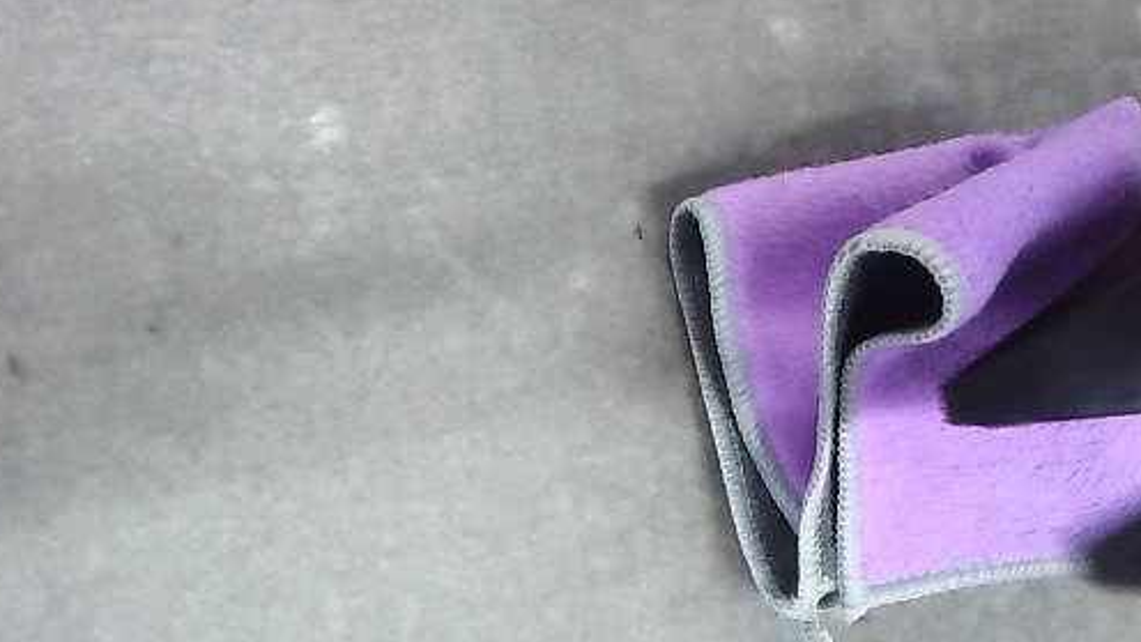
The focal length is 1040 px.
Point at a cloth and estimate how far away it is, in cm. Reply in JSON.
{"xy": [843, 286], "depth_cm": 23.2}
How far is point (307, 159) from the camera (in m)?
0.25
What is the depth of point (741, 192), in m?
0.26
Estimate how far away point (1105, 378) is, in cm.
22.1
